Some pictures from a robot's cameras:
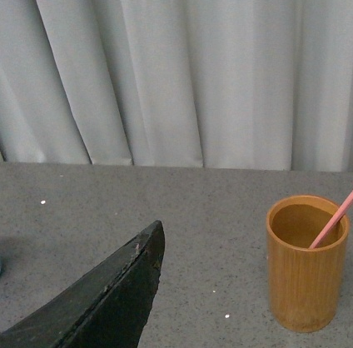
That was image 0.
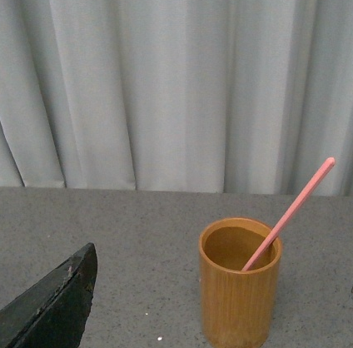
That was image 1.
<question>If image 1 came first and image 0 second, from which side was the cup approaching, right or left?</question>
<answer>left</answer>
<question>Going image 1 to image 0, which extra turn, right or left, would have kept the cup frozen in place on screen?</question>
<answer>right</answer>
